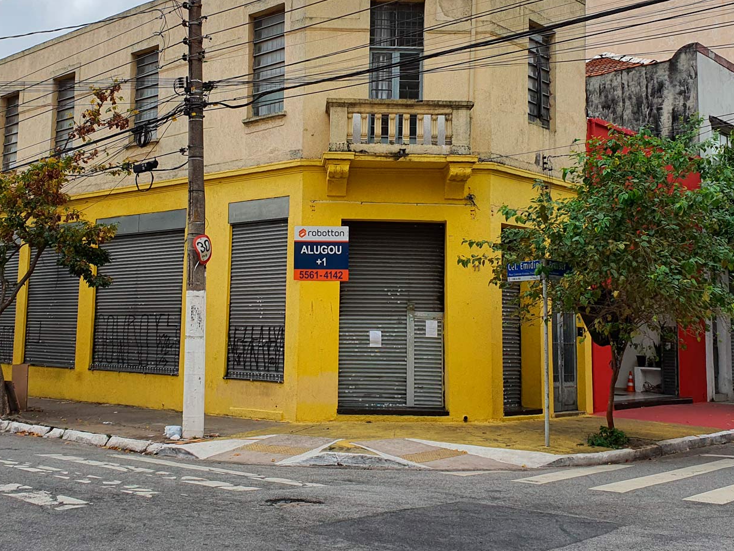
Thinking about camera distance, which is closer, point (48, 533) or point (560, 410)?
point (48, 533)

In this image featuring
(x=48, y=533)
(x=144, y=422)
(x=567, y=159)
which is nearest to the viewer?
(x=48, y=533)

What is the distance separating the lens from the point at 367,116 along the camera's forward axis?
49.4 feet

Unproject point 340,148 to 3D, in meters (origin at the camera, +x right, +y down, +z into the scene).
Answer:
(-0.46, -2.15, 14.88)

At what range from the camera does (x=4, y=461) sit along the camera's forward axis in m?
10.4

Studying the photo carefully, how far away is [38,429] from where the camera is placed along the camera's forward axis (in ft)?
47.9

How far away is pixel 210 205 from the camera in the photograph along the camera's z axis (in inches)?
676

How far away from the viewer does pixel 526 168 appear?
1693 cm

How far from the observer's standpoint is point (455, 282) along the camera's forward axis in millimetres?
15641

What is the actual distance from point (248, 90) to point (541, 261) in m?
6.91

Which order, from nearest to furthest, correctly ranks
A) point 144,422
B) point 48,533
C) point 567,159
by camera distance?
point 48,533 < point 144,422 < point 567,159

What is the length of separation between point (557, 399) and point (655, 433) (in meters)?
2.36

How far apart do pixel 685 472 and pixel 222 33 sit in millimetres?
11572

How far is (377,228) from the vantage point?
16.0m

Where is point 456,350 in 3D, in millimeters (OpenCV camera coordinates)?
(1549, 1290, 15558)

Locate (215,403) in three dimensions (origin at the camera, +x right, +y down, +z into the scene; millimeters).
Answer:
(-2832, 2374, 16458)

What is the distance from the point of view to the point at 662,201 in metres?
12.8

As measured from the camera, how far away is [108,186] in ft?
64.0

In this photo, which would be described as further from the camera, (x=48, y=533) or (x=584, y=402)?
(x=584, y=402)

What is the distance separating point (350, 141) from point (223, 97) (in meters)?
3.54

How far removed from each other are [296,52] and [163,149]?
13.2 feet

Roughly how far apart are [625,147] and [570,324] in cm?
499
